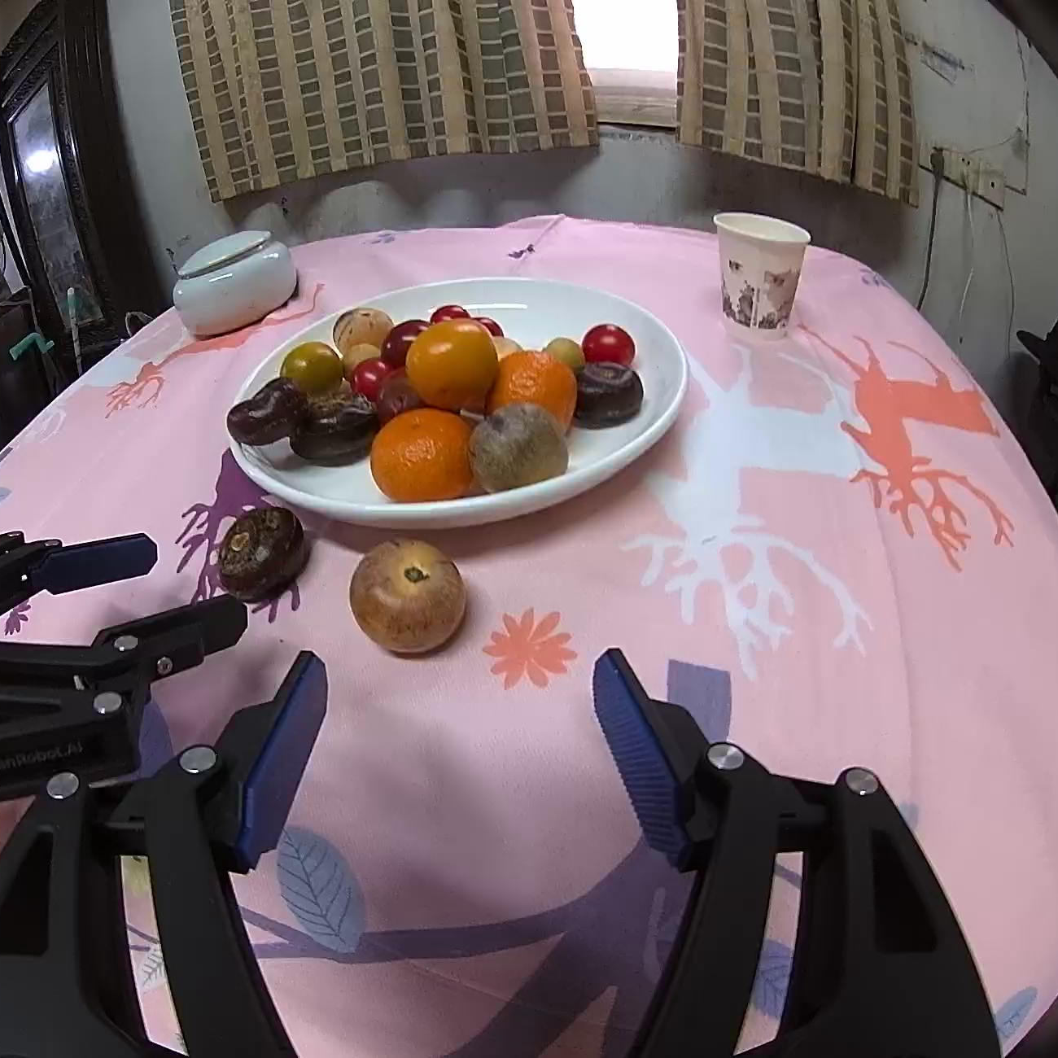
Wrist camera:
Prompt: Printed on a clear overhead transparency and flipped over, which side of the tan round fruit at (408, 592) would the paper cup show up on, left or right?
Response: left

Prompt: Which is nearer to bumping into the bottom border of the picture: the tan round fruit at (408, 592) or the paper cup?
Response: the tan round fruit

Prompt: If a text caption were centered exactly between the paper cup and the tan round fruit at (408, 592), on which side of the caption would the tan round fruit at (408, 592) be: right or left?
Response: left

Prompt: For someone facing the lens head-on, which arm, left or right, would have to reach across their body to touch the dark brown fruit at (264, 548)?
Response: left

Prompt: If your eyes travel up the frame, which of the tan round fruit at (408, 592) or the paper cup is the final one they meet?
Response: the paper cup

